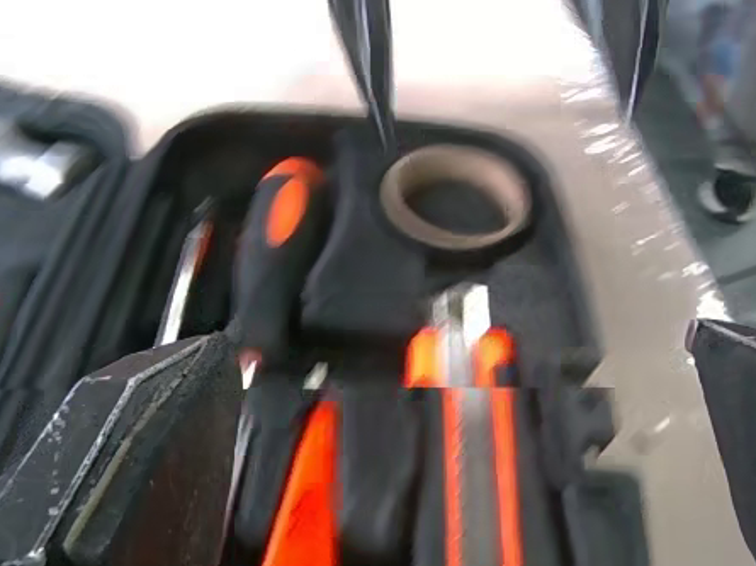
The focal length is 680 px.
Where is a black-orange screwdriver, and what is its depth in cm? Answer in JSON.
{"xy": [282, 238], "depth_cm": 20.5}
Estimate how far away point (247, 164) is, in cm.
23.7
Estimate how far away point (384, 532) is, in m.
0.157
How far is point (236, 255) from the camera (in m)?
0.206
